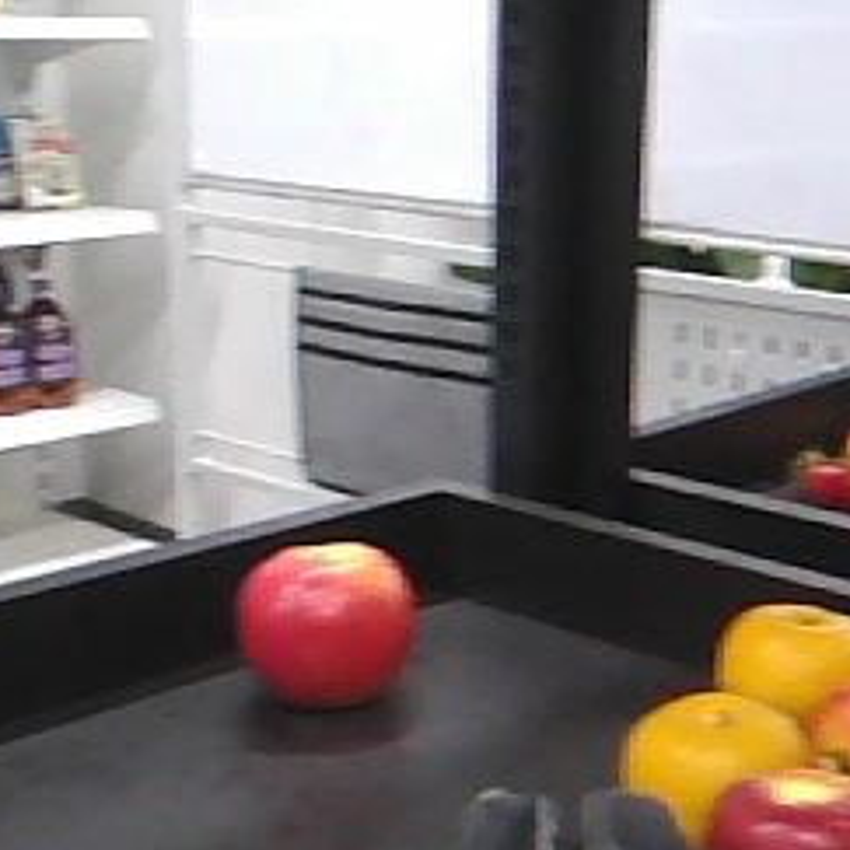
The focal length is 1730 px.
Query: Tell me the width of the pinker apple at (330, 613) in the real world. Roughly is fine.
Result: Just about 0.09 m.
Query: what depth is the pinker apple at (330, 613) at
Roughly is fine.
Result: The pinker apple at (330, 613) sits about 0.90 m away.
